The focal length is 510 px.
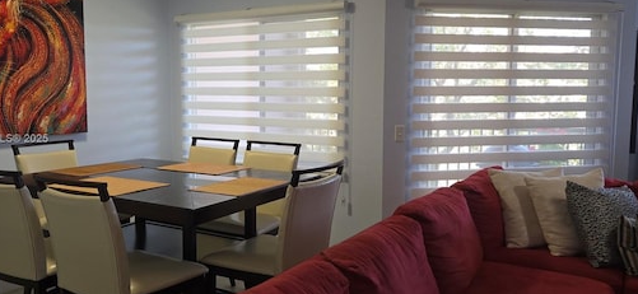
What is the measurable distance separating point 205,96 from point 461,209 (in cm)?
274

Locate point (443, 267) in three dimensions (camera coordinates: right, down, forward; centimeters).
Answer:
(52, 50, 216)

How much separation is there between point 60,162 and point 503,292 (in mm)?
2826

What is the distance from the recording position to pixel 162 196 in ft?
8.10

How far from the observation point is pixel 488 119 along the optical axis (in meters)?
3.84

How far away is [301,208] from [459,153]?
1753 mm

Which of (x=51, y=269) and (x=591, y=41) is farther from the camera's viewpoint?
(x=591, y=41)

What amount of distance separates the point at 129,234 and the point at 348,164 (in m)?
1.64

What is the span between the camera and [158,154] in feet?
15.1

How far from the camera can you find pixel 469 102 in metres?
3.80

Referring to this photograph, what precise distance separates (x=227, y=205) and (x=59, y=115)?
2.00 meters

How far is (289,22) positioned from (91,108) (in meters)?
1.71

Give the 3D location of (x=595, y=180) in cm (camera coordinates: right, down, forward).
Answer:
(148, 18, 284)

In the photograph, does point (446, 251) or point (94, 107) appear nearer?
point (446, 251)

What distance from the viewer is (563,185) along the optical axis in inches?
108

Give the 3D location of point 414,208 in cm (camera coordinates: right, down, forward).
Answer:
(40, 26, 219)

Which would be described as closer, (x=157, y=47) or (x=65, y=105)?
(x=65, y=105)

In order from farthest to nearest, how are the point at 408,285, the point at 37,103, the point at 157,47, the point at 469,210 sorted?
the point at 157,47 > the point at 37,103 > the point at 469,210 > the point at 408,285

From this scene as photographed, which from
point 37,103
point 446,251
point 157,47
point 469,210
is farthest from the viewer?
point 157,47

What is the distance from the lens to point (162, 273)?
2.40 metres

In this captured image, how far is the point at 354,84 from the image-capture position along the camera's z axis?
382 cm

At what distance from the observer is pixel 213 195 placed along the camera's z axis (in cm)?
252

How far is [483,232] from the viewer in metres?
2.76
